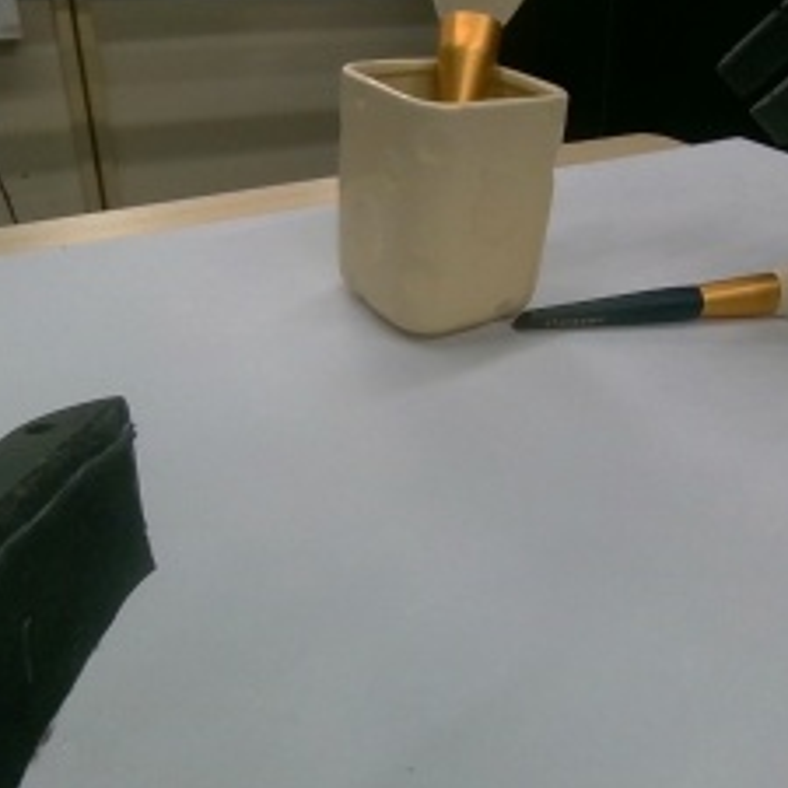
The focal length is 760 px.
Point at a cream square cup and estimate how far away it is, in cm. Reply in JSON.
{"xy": [443, 162], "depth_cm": 30.4}
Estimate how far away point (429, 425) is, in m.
0.300
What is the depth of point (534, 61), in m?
1.466
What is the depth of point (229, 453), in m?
0.278
